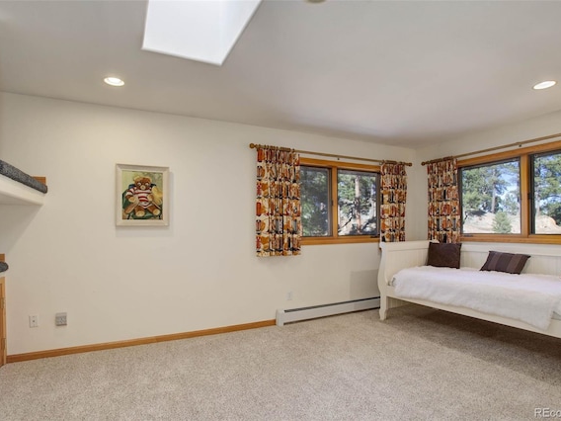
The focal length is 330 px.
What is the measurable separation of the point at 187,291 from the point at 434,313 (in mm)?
3061

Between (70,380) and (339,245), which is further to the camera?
(339,245)

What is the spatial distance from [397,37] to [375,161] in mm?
2706

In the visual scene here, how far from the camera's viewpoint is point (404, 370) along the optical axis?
253cm

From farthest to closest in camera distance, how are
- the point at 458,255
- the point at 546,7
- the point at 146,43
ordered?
the point at 458,255, the point at 146,43, the point at 546,7

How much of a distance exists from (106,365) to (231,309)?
128cm

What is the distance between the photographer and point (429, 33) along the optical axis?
6.35ft

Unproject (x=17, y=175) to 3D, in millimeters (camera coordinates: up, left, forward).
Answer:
(228, 1712, 2140)

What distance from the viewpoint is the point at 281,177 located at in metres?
3.83

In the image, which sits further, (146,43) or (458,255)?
(458,255)

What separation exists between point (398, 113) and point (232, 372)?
2.86 metres

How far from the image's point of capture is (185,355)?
2.88 m

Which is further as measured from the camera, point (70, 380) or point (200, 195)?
point (200, 195)

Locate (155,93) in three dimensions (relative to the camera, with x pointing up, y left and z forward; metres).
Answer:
(1.01, 1.08, 2.83)

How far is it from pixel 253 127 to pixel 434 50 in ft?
6.95

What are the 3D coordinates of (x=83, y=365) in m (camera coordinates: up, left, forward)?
(-1.27, 1.61, 2.69)

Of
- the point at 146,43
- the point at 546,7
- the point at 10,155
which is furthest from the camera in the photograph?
the point at 10,155

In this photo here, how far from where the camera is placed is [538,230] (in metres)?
3.55

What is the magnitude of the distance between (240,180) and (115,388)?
7.34ft

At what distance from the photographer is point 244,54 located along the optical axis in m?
2.19

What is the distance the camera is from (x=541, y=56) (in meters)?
2.22

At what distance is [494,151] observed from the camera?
12.8 ft

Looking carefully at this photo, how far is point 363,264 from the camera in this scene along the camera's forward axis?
4461 mm
